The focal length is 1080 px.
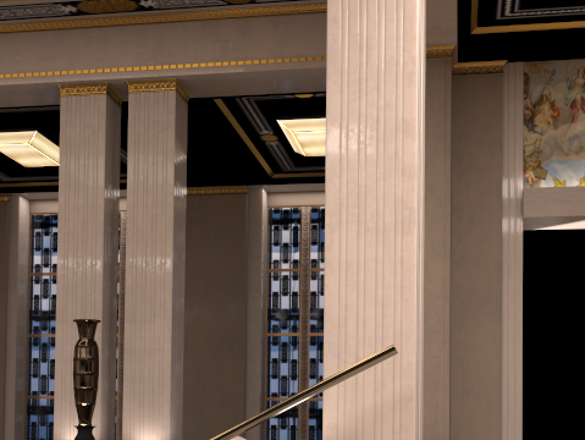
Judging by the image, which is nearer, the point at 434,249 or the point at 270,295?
the point at 434,249

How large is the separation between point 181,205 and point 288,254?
6979mm

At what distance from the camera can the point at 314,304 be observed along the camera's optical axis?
876 inches

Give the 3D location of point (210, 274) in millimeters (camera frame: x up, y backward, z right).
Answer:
(-1106, -22034, -1672)

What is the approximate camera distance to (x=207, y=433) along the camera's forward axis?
70.3ft

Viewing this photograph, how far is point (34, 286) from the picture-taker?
23.3 m

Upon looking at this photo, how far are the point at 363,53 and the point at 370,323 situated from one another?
2.08m

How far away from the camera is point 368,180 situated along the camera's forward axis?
27.6ft

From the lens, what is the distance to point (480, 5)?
44.6ft

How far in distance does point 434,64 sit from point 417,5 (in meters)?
5.93

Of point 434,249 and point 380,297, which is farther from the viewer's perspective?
point 434,249

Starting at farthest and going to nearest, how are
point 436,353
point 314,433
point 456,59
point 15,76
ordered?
point 314,433
point 15,76
point 456,59
point 436,353

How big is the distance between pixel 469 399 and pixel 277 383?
8.31 meters

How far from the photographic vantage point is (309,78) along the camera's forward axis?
15.7 m

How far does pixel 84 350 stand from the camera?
1372cm

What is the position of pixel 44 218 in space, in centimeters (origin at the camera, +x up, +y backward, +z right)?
(4, -2354, -541)

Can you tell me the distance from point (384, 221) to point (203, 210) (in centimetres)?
1422

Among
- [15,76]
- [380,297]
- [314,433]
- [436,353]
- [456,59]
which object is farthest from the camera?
[314,433]

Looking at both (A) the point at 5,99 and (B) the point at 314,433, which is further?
(B) the point at 314,433

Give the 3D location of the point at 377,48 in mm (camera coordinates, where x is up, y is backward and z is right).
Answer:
(1293, -8598, 648)

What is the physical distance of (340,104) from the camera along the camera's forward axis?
8557 mm

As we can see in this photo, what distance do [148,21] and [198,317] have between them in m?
7.75

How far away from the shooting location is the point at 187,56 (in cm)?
1560
